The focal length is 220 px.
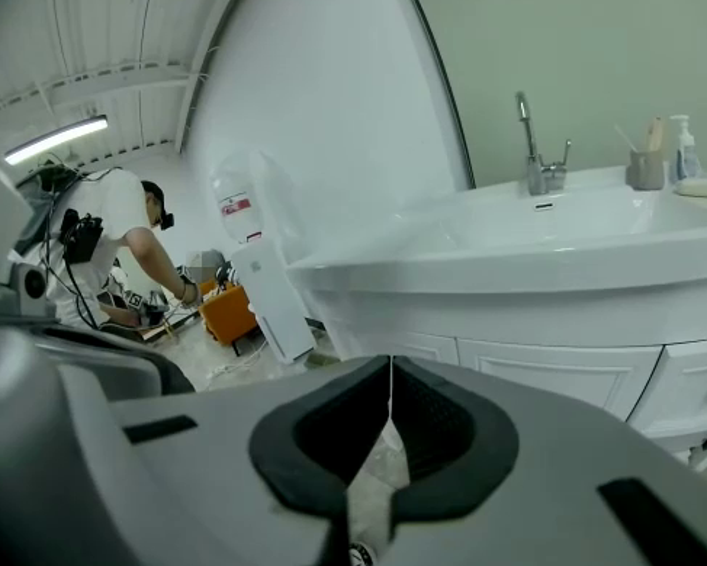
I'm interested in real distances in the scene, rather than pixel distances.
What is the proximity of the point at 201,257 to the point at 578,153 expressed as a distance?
3.941 meters

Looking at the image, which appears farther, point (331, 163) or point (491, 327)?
point (331, 163)

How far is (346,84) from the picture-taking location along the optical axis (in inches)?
26.99

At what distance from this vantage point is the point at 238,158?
1.248 metres

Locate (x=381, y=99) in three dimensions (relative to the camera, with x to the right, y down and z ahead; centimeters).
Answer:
(7.7, -66.3, 62.7)

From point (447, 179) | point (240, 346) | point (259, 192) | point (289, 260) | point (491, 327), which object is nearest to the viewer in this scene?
point (491, 327)

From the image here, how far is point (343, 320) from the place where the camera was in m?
0.493

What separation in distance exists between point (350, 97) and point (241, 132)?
1.156 metres

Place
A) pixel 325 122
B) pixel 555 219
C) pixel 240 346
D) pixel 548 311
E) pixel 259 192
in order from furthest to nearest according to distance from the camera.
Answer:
1. pixel 240 346
2. pixel 259 192
3. pixel 325 122
4. pixel 555 219
5. pixel 548 311

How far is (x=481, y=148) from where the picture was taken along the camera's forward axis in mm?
591

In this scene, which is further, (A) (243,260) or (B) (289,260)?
(B) (289,260)

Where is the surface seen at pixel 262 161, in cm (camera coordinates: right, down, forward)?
(-64.8, -79.6, 133.0)

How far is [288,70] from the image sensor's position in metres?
0.838

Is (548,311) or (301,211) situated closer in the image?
(548,311)

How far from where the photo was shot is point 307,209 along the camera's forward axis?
120.8cm

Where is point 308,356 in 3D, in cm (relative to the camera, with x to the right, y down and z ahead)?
(-32.2, 51.7, 155.1)

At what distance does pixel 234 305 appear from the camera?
1845mm

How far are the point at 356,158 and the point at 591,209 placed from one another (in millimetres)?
834

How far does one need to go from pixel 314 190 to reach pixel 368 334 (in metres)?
0.899

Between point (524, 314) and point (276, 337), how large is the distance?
4.911 feet

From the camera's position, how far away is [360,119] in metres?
0.724

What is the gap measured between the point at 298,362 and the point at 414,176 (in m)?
1.381

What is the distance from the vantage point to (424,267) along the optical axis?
0.254 meters
